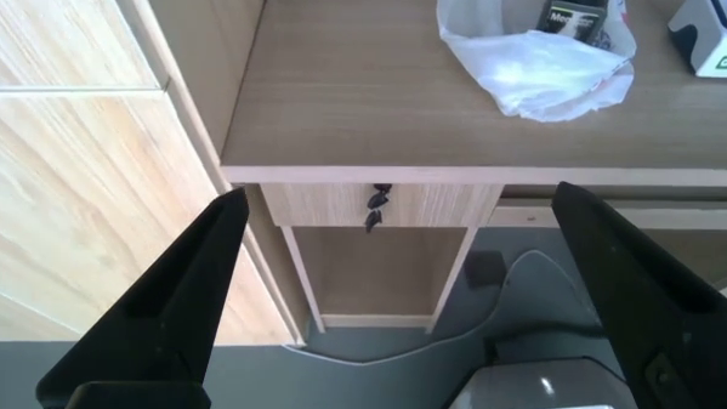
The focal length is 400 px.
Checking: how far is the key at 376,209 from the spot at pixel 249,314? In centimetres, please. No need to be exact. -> 42 cm
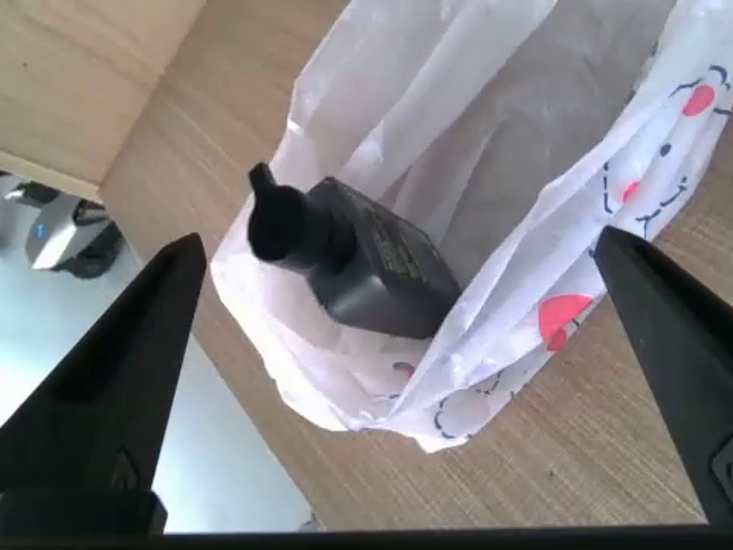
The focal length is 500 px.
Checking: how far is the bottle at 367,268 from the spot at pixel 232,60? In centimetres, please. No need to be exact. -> 33 cm
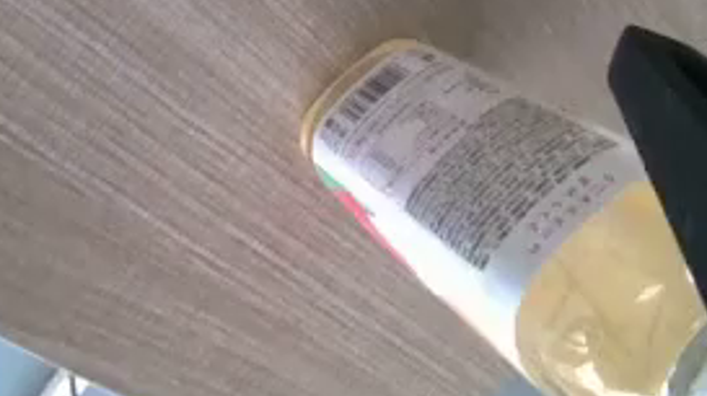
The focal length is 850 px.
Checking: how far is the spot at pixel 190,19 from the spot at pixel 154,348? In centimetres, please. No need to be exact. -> 13 cm
